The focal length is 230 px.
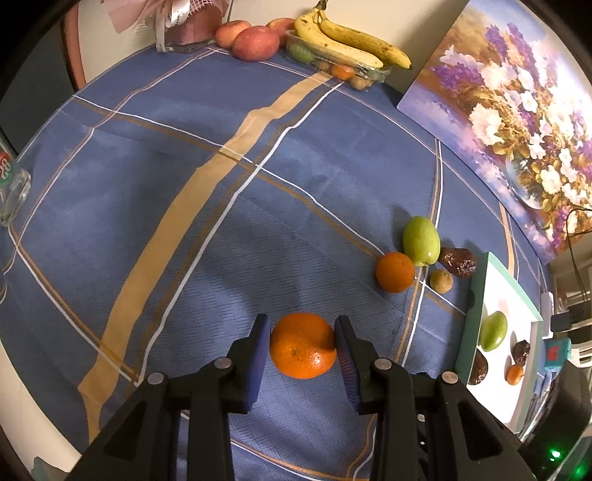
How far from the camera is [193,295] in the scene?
5.93 inches

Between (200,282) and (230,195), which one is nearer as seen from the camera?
(200,282)

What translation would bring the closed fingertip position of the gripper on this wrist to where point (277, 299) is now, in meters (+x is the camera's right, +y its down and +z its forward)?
(-0.016, -0.006, 0.035)

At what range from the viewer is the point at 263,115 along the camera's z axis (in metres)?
0.214

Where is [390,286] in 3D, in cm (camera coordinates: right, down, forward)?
(7.5, 2.2, 17.6)

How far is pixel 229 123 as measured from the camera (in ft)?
0.658

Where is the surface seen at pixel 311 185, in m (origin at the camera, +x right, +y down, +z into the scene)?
(0.011, -0.069, 0.202)

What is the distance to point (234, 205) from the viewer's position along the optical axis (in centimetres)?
17.7

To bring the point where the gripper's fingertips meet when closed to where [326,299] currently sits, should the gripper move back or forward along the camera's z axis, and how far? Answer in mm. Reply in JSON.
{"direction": "forward", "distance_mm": 44}

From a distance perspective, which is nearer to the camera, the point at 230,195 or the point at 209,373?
the point at 209,373

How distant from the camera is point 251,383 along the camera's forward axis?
71mm

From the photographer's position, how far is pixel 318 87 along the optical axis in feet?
0.859

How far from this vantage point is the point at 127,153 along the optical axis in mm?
163

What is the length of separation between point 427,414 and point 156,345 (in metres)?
0.168

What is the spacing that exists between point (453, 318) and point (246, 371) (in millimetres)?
233

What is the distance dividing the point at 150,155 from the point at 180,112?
71 mm

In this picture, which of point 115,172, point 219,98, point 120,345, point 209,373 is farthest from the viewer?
point 219,98

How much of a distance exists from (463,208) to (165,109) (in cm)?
41.6

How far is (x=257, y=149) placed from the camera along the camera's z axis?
0.198m

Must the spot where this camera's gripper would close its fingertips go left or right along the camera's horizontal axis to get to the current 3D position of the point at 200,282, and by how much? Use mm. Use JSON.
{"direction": "left", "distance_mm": 72}

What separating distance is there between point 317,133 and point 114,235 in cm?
22.8

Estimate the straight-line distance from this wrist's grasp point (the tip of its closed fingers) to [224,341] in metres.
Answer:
0.060

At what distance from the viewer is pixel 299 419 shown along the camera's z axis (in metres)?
0.141

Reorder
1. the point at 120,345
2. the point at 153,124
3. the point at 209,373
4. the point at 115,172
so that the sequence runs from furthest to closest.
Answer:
the point at 153,124
the point at 115,172
the point at 120,345
the point at 209,373

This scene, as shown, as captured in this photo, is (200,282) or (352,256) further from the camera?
(352,256)

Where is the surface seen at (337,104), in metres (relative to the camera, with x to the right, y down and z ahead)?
(0.052, -0.212, 0.255)

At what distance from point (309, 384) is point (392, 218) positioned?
0.568 ft
